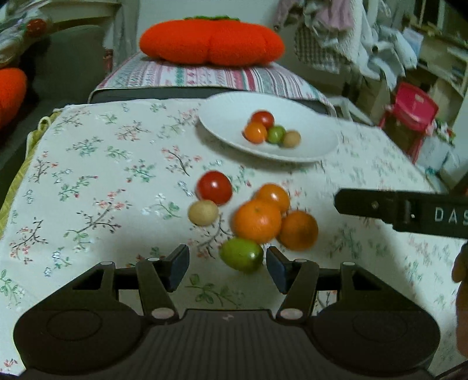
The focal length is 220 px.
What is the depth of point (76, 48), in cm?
30.5
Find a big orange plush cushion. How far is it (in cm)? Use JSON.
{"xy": [192, 41], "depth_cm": 34.6}
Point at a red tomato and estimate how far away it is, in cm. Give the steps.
Location: (213, 186)
Edges: (198, 181), (232, 193)
Span in pixels = √((232 − 198)² + (193 − 181)²) = 36 px
Actual span ≈ 3.4 cm
Depth = focal length × actual span / span in pixels = 220 × 3.4 / 36 = 20.8 cm
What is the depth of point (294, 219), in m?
0.186
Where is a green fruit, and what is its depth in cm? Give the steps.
Location: (242, 255)
Edges: (236, 269), (246, 239)
Span in pixels = √((246 − 236)² + (269 − 239)²) = 32 px
Actual span ≈ 2.6 cm
Depth = focal length × actual span / span in pixels = 220 × 2.6 / 32 = 17.9 cm
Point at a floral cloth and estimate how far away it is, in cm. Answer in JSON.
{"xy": [106, 189], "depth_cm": 21.5}
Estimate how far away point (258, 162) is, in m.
0.278
